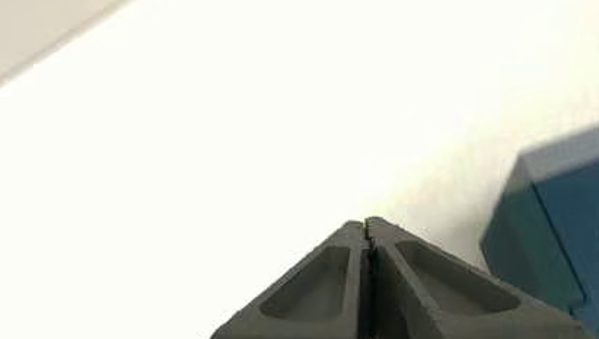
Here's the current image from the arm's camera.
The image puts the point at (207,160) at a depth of 29.9 cm.
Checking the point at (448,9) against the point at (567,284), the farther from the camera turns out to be the point at (448,9).
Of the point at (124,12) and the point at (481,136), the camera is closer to the point at (481,136).
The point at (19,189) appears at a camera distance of 31.1 cm.
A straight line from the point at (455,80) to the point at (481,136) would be 3.0 cm long.
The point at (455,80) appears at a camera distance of 29.4 cm.
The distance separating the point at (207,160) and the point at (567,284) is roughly 17.2 cm.
